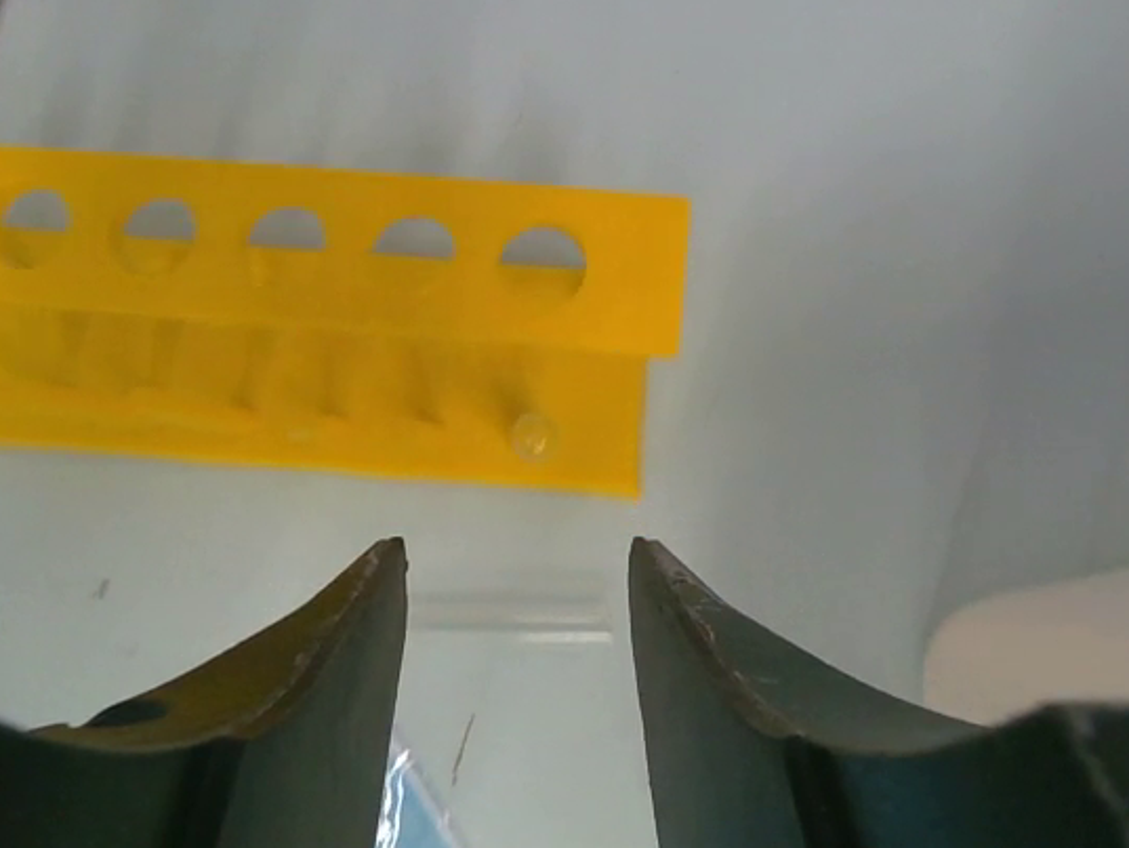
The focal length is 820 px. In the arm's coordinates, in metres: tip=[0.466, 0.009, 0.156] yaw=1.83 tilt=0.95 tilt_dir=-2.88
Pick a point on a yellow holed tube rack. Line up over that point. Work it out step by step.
Yellow holed tube rack: pixel (278, 381)
Spot straight below the gripper: (524, 537)
Error right in the picture ≈ -0.082 m
Error up in the picture ≈ 0.053 m
Picture right, in the arm's axes = (cos(yaw), sin(yaw)) = (cos(1.83), sin(1.83)) = (-0.256, 0.967)
Picture up, in the arm's axes = (-sin(yaw), cos(yaw)) = (-0.967, -0.256)
Move = error right × picture right + error up × picture up = -0.082 × (-0.256, 0.967) + 0.053 × (-0.967, -0.256) = (-0.030, -0.093) m
Goal = tip + move = (0.466, 0.009) + (-0.030, -0.093) = (0.436, -0.084) m
Length of the move = √((-0.030)² + (-0.093)²) = 0.098 m
Lined up already (within 0.02 m)? 0.098 ≥ 0.02, so no
